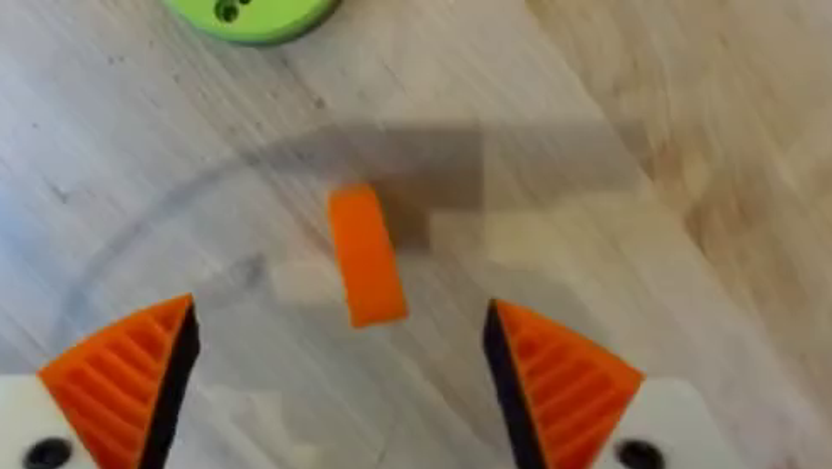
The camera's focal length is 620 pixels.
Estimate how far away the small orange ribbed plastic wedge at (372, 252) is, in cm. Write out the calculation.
Real size ≈ 2.0 cm
Opposite edges: (337, 261), (393, 248)
Size in pixels = √((393 - 337)² + (261 - 248)²) = 57 px
Depth = focal length × real size / size in pixels = 620 × 2.0 / 57 = 21.8 cm
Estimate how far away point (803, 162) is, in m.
0.286
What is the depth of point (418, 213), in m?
0.292
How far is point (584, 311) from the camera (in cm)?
30.3
